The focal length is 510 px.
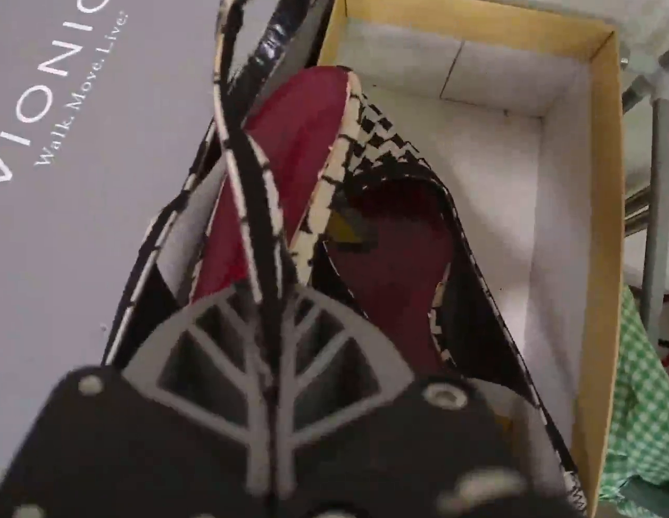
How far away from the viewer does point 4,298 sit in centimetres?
17.8

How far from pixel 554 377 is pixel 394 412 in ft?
0.642

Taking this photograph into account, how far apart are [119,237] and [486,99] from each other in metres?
0.247

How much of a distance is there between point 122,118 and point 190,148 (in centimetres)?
3.3

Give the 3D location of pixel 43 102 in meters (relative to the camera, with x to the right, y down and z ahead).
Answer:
(-0.124, -0.064, 0.193)

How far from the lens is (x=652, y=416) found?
0.769ft

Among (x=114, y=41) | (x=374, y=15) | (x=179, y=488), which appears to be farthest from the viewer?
(x=374, y=15)

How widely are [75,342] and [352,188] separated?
16.5cm

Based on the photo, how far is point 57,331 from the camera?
17.8cm

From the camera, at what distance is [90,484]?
6.0 centimetres

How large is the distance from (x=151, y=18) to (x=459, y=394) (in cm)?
20.1

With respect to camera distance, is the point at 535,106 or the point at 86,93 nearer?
the point at 86,93

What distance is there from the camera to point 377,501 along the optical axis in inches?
2.42

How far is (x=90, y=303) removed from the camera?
0.181 metres

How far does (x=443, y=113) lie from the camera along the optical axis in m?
0.331

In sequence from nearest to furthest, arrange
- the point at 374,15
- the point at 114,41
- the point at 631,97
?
the point at 114,41, the point at 374,15, the point at 631,97

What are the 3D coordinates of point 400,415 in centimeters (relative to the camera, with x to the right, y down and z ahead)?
(1.0, 2.2, 7.7)

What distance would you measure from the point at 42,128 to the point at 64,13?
0.060 m

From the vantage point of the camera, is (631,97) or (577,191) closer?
(577,191)

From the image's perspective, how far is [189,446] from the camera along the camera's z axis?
2.69 inches

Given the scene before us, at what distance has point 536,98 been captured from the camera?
314 mm

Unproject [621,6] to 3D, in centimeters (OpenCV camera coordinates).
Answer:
(20.6, -16.8, 32.8)

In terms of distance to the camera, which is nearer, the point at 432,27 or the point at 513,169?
the point at 432,27
